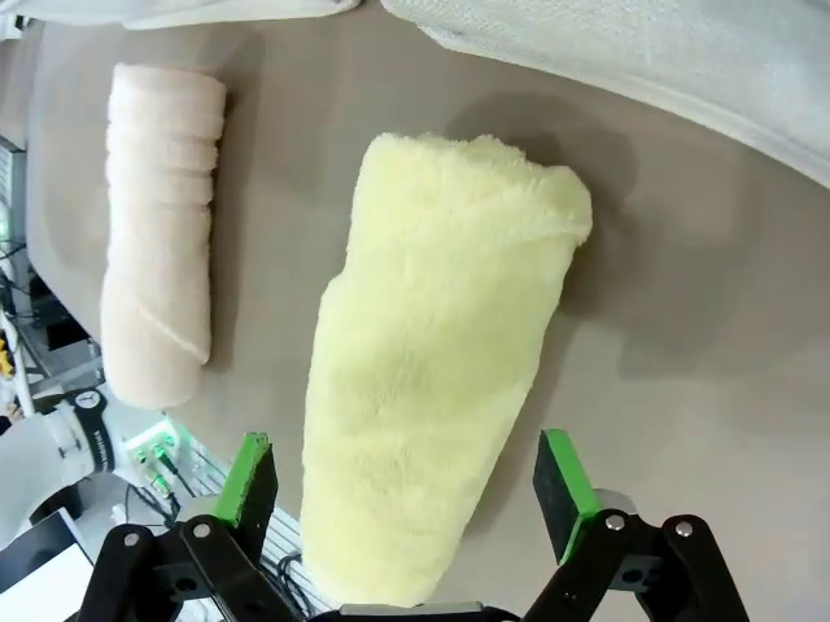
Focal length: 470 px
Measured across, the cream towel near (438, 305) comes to 75 mm.
